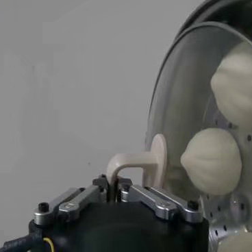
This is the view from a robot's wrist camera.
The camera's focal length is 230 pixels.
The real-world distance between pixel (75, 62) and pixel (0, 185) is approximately 35.2 cm.
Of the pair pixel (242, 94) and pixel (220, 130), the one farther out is pixel (220, 130).
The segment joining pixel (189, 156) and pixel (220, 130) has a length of 4.5 cm.
